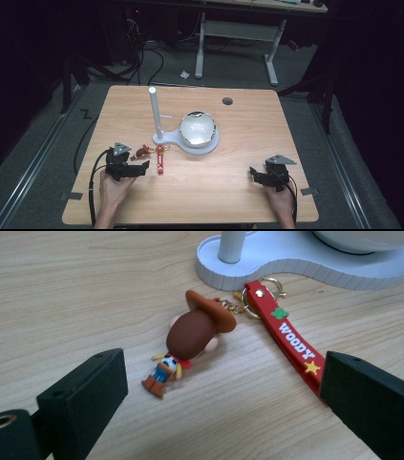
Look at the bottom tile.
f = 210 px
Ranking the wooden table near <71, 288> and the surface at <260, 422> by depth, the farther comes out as the wooden table near <71, 288>.
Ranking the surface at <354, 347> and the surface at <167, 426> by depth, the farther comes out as the surface at <354, 347>.
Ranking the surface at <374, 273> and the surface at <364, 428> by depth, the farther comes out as the surface at <374, 273>.
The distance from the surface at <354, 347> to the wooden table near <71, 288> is 9 inches.
